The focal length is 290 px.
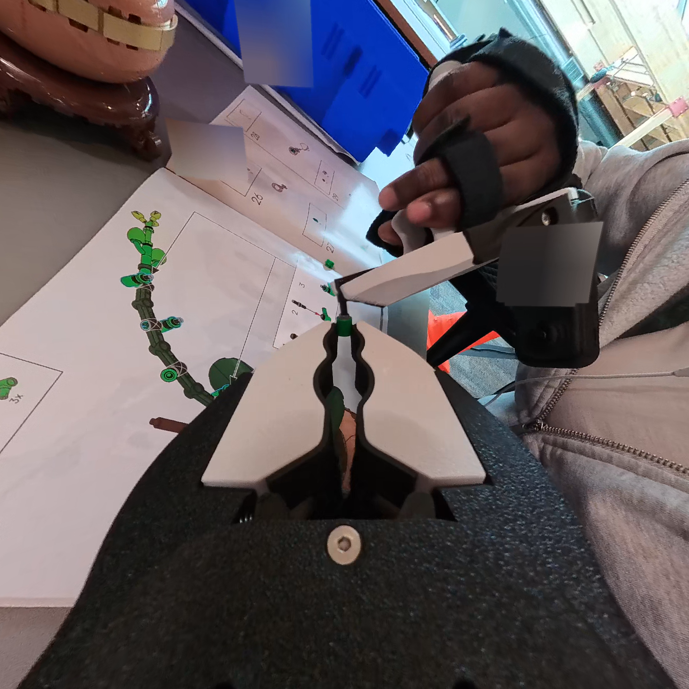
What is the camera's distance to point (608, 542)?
0.552 feet

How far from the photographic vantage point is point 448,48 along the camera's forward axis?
2.69 meters

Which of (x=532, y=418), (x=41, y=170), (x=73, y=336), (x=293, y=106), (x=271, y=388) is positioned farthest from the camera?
(x=293, y=106)

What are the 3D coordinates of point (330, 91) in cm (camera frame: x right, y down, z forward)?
(-1.4, -26.0, 29.7)

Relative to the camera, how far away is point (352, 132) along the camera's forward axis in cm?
32.3

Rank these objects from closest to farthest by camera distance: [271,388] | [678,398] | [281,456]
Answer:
[281,456], [271,388], [678,398]

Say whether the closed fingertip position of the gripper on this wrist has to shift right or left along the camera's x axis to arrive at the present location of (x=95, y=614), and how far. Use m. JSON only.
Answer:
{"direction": "left", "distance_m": 0.039}

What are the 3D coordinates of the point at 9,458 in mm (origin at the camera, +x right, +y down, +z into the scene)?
(-101, 35, 88)

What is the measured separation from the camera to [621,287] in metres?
0.23

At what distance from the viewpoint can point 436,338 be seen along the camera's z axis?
147.3 centimetres

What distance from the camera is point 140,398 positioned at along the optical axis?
114 mm

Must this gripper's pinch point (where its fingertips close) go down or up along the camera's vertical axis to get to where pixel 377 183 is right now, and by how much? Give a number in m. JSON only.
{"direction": "up", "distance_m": 0.197}

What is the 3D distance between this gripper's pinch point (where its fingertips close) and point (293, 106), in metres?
0.31

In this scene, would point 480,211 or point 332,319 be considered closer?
point 480,211

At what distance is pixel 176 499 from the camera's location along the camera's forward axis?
0.200 ft

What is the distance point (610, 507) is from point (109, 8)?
34.4 cm

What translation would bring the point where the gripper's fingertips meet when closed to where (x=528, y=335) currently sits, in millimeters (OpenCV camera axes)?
(128, 3, 57)

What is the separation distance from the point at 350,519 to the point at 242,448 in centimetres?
9.8

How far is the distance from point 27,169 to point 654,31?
23.455 feet

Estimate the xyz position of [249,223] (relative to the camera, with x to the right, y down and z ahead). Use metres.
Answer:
(-0.065, -0.083, 0.197)

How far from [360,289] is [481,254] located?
2.09 inches

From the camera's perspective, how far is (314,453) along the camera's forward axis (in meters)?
0.07

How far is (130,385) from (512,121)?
8.18 inches

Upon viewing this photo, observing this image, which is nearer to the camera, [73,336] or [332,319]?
[73,336]

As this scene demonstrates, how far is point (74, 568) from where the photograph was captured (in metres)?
0.09
